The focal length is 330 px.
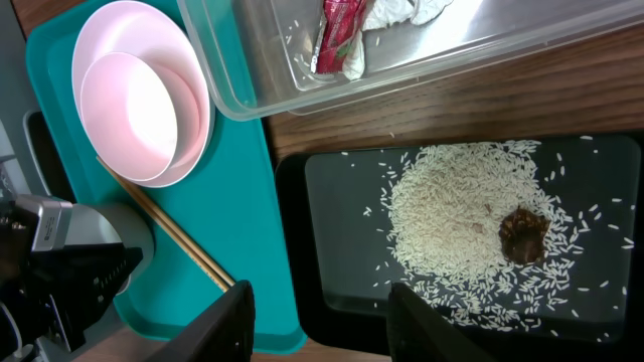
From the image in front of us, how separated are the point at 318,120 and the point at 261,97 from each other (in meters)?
0.056

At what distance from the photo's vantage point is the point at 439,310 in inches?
11.68

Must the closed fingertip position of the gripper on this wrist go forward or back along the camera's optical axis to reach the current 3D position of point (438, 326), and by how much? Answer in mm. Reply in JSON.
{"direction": "back", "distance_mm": 28}

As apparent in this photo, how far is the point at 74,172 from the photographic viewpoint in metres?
0.421

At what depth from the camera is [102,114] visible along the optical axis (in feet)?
1.181

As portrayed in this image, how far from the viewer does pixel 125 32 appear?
33.1 centimetres

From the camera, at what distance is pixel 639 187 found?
22.0 centimetres

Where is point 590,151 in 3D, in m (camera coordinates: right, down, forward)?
(0.188, -0.020, 0.224)

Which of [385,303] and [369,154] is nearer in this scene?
[369,154]

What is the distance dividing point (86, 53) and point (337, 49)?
0.293 m

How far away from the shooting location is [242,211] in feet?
1.143

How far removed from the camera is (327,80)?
271 millimetres

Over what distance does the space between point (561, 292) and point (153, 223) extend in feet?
1.391

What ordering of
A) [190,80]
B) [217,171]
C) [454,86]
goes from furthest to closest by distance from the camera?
[217,171]
[190,80]
[454,86]

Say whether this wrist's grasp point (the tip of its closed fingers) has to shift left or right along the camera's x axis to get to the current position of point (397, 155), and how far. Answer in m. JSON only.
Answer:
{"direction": "right", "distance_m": 0.066}

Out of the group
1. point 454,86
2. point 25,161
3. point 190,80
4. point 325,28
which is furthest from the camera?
point 25,161

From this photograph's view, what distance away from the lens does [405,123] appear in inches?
10.46

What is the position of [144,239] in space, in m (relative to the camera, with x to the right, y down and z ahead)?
(-0.209, 0.072, 0.388)

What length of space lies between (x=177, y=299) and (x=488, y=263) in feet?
1.219

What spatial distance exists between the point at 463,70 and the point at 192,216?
1.024ft

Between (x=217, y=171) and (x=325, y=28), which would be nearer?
(x=325, y=28)

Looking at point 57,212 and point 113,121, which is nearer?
point 57,212

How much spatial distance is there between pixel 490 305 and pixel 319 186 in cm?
18.1

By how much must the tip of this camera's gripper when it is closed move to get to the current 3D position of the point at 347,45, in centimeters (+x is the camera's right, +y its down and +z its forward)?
(2.1, -13.2, 14.1)

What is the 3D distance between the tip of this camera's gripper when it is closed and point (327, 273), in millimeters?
242

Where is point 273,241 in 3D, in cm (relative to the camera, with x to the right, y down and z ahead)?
(-4.8, 6.6, 34.5)

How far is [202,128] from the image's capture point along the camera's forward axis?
1.077ft
